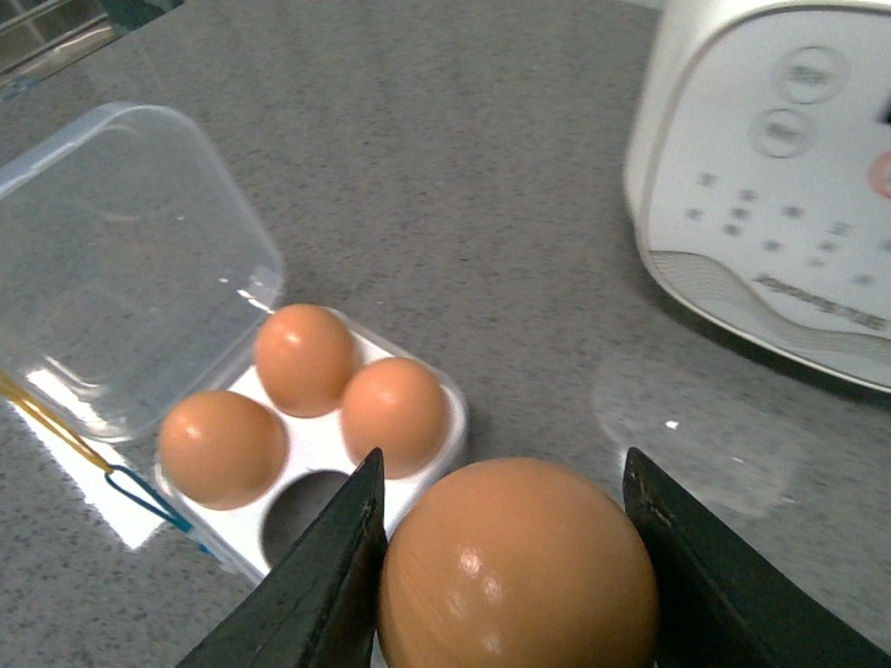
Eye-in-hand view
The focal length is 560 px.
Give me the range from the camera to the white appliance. Roughly 18.2 cm
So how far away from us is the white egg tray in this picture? Roughly 20.0 cm
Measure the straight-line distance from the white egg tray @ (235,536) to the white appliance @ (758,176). Roughly 22.0 cm
